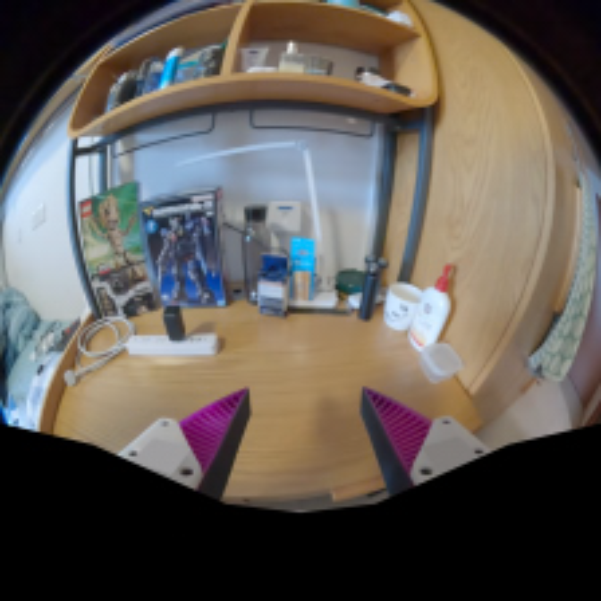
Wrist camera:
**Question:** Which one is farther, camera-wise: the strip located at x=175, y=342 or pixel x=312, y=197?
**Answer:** Pixel x=312, y=197 sits farther back.

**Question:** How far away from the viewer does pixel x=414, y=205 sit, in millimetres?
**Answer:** That's 485 mm.

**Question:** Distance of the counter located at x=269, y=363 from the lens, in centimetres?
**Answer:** It's 44.8 cm away.

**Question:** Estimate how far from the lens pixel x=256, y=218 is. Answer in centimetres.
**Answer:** 51.0 cm.

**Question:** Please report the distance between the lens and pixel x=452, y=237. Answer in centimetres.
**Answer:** It's about 41.1 cm away.

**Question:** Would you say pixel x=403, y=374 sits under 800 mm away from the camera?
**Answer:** yes

